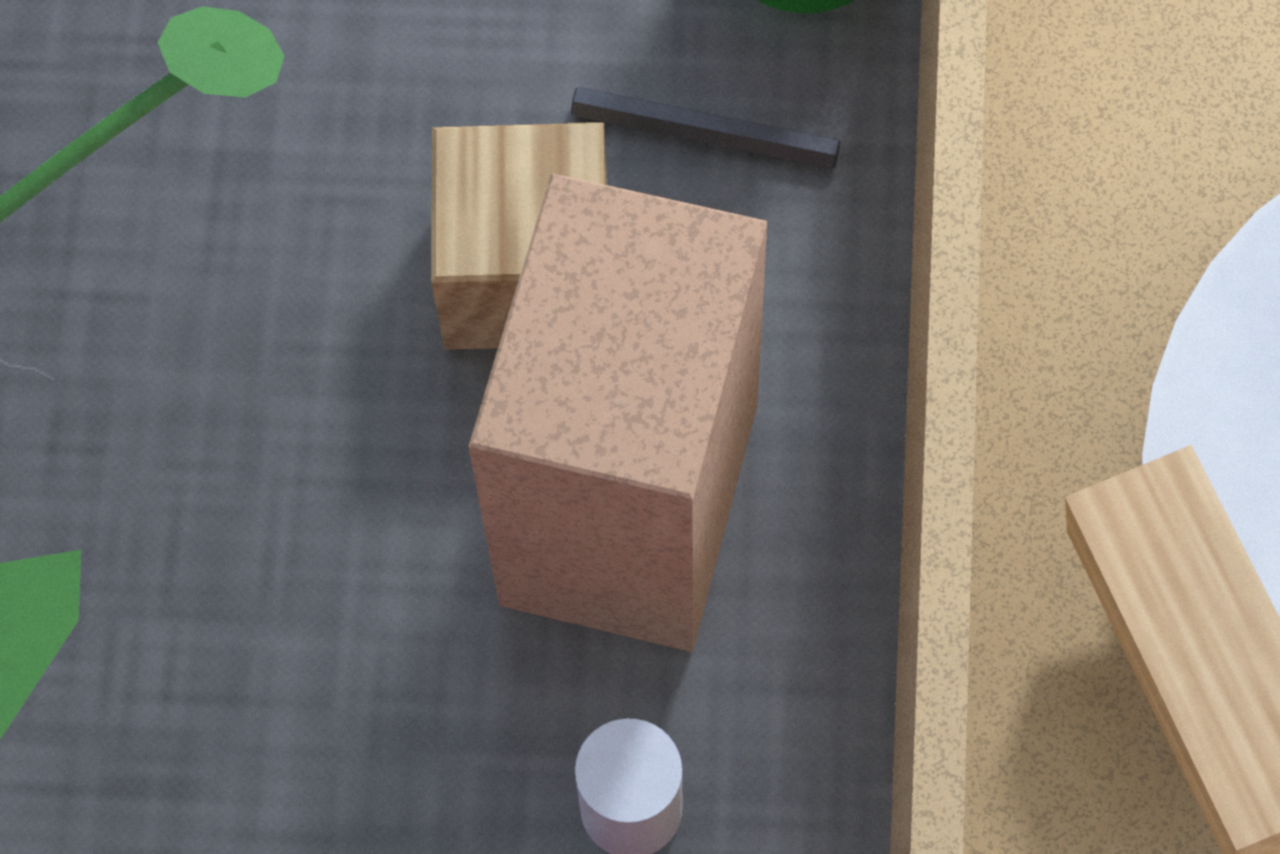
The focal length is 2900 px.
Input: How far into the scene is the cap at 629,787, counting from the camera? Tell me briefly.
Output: 61.7 centimetres from the camera.
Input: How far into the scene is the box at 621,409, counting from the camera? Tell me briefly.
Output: 57.7 centimetres from the camera.
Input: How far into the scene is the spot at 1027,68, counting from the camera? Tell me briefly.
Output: 71.4 centimetres from the camera.
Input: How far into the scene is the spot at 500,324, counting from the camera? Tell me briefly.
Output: 67.7 centimetres from the camera.
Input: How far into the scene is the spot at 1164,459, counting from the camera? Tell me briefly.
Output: 62.5 centimetres from the camera.
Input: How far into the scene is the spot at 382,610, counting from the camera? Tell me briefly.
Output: 66.6 centimetres from the camera.
